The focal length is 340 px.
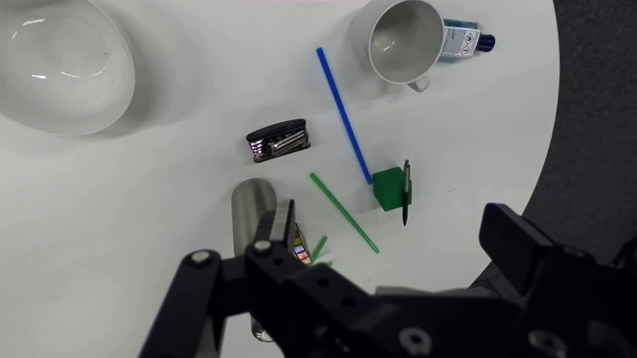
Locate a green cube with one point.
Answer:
(389, 188)

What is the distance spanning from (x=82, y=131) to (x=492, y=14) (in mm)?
566

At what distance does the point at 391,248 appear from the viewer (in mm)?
706

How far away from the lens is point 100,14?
378 millimetres

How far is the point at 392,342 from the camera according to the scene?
69mm

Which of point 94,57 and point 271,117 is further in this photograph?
point 271,117

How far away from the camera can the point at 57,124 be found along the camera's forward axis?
0.407 metres

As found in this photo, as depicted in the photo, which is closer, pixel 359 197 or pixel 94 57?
pixel 94 57

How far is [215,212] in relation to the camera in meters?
0.556

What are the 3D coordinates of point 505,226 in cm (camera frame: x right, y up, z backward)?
(7.9, -2.0, -14.1)

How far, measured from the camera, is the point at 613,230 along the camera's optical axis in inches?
85.79

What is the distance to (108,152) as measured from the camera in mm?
465

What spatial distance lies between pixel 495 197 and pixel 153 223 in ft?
2.112

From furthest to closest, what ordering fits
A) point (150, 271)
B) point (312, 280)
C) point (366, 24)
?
point (150, 271) → point (366, 24) → point (312, 280)

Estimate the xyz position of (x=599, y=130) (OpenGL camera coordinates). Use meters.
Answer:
(1.402, 0.238, -1.671)

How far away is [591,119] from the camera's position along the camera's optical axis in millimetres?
1624

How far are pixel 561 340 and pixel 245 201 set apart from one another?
17.58 inches

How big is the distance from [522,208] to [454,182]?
0.213m
